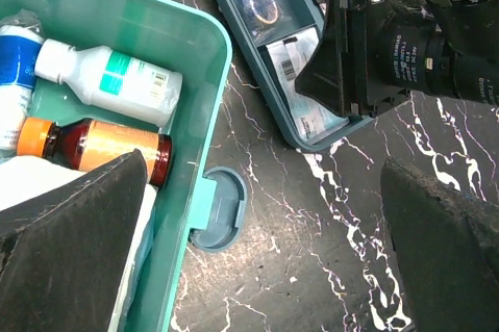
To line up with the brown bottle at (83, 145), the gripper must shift left.
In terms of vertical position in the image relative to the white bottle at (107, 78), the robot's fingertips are further down.
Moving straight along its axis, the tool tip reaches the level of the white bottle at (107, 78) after 12 centimeters.
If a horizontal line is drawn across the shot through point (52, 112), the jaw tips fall below it.
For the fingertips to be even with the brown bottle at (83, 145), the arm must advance 7 centimeters.
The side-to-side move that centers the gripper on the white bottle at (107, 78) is 11 centimeters to the left.
